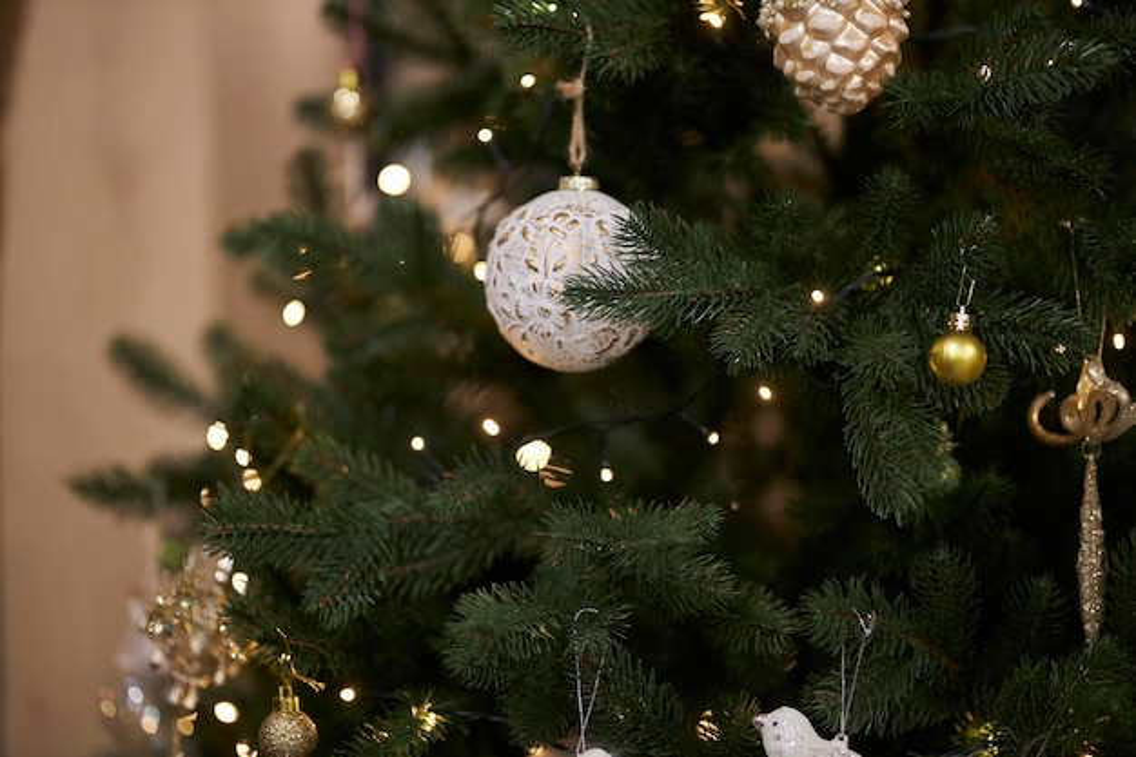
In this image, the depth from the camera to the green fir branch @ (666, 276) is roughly 77.0 centimeters.
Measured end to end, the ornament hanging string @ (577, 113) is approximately 7.2 centimeters.
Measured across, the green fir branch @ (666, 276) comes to 5.5 centimeters.
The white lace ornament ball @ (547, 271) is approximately 8.8 centimeters in width.
